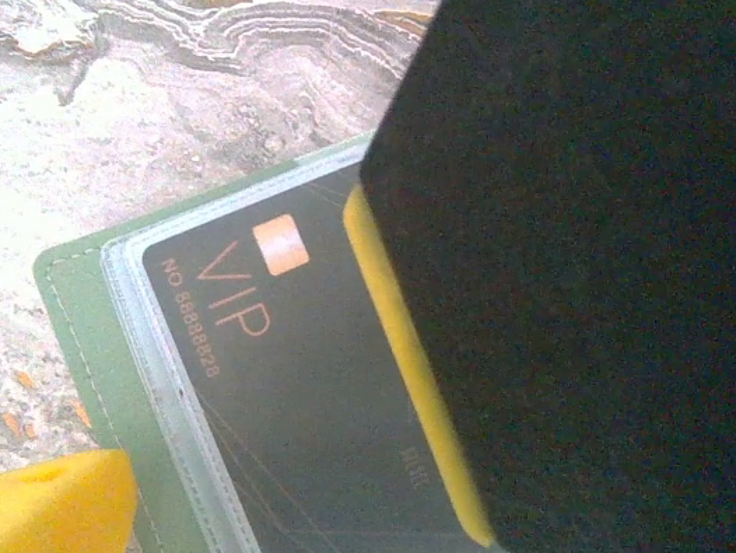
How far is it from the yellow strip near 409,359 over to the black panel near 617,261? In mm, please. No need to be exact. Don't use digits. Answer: twenty-four millimetres
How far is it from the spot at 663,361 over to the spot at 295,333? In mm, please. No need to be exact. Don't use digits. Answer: eighty-four millimetres
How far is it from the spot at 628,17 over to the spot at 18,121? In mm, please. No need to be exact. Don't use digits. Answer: one hundred thirty-six millimetres
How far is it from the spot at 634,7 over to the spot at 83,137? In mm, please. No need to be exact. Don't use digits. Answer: one hundred twenty-six millimetres
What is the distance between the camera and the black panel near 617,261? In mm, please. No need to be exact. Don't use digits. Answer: thirty-three millimetres
